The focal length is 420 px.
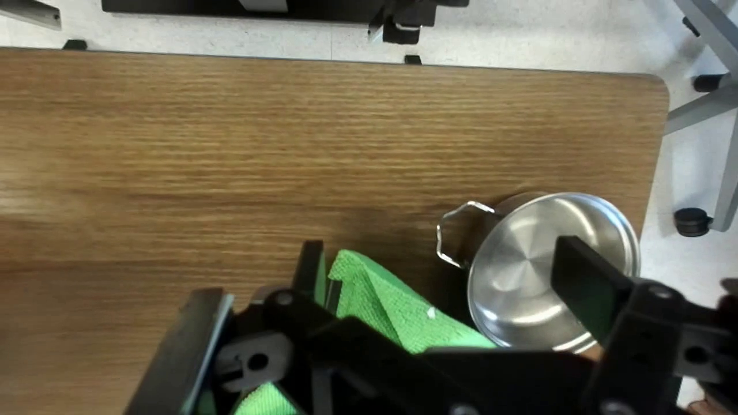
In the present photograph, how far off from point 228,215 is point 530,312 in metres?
0.191

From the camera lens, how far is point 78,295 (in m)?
0.238

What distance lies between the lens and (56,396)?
25.2 centimetres

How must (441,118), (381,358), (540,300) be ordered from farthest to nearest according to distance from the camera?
(540,300), (441,118), (381,358)

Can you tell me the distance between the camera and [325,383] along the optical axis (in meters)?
0.097

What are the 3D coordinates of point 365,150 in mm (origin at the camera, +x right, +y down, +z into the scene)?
(-2, -32, 234)

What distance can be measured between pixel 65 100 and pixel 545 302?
290mm

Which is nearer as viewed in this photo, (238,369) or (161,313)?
(238,369)

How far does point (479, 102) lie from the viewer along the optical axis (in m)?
0.234

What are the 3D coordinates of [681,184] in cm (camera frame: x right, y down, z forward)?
(73.9, -5.6, 100.3)

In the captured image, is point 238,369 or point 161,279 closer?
point 238,369

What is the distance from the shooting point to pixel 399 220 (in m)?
0.246

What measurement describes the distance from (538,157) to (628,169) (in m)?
0.058

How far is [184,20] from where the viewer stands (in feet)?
2.728

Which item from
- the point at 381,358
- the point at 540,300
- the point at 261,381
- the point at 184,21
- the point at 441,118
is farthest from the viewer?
the point at 184,21

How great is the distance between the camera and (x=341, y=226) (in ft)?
0.798

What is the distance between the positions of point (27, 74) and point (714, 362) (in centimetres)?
30.0

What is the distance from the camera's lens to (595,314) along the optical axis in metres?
0.138

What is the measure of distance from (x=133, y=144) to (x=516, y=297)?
0.234 m

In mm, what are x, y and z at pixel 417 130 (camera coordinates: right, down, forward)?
(26, -43, 234)

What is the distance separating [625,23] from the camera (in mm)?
906

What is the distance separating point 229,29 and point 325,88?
0.734 meters

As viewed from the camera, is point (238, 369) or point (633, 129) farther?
point (633, 129)
